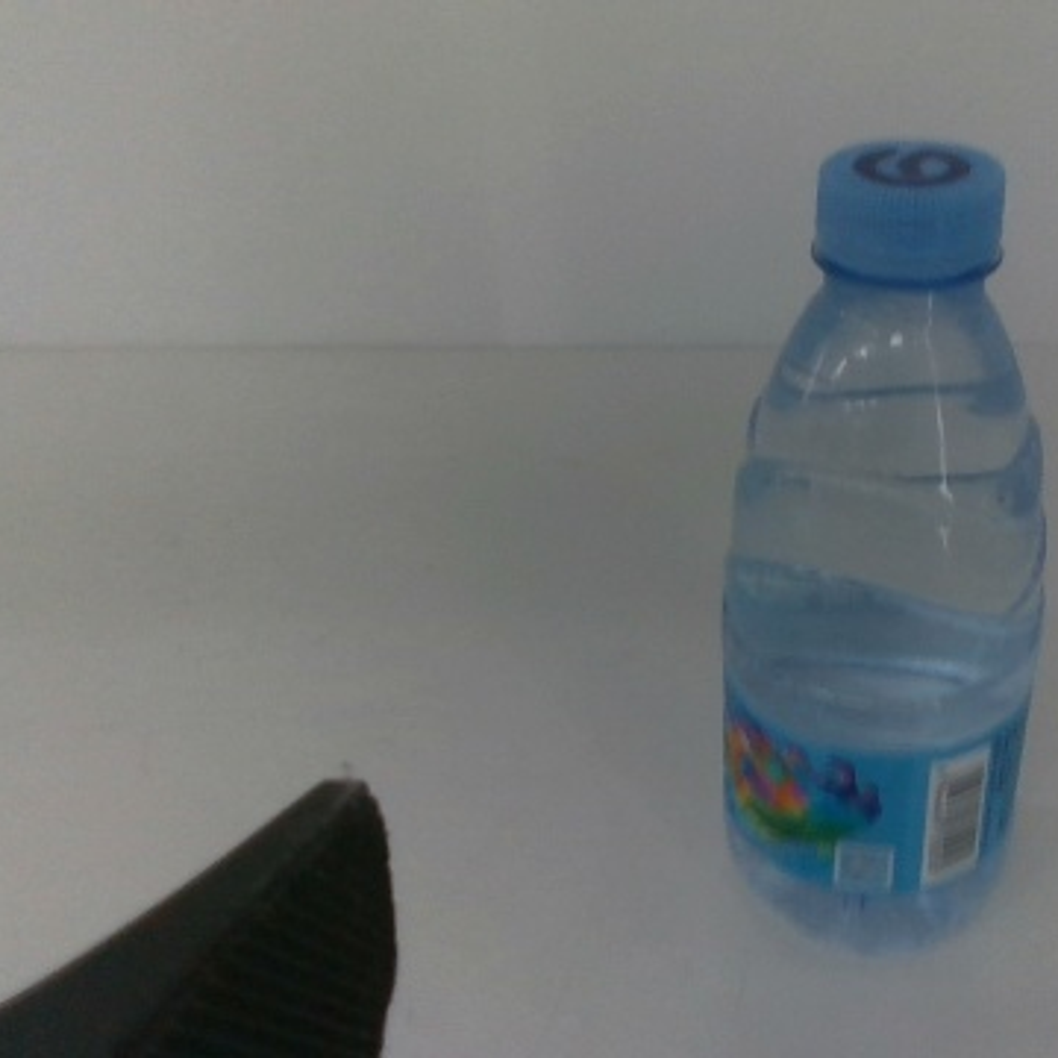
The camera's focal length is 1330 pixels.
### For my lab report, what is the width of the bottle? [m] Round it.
about 0.06 metres

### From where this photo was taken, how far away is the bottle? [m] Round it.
about 0.25 metres

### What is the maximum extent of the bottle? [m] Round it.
about 0.17 metres

